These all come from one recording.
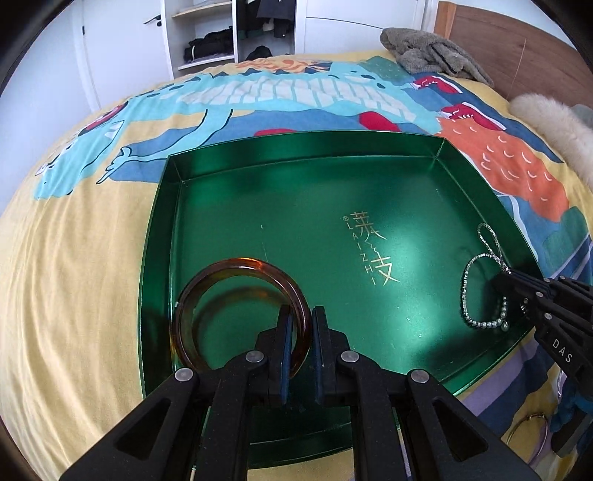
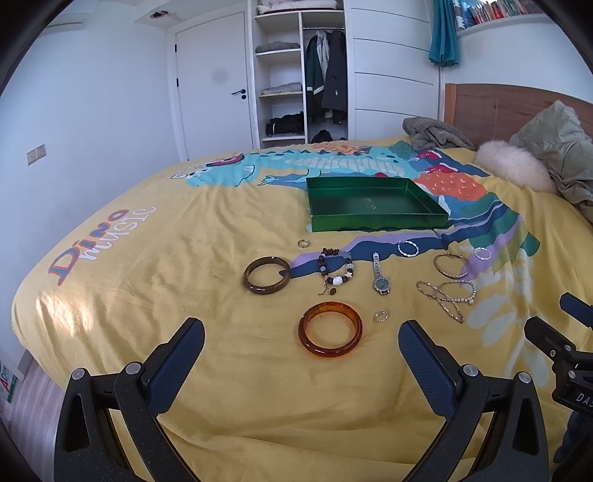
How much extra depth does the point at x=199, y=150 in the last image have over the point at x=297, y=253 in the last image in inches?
I'd say 72.5 in.

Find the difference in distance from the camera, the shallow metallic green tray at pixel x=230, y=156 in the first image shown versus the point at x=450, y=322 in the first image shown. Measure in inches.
Something like 2.1 in.

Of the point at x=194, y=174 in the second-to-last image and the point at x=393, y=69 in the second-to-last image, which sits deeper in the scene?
The point at x=393, y=69 in the second-to-last image.

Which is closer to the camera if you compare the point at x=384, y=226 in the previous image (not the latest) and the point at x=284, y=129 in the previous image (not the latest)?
The point at x=384, y=226 in the previous image (not the latest) sits closer.

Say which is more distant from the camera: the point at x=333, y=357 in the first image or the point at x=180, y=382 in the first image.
The point at x=333, y=357 in the first image is further away.

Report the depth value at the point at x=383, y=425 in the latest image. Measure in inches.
Around 6.4 in.

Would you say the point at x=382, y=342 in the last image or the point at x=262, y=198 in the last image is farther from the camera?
The point at x=262, y=198 in the last image is further.

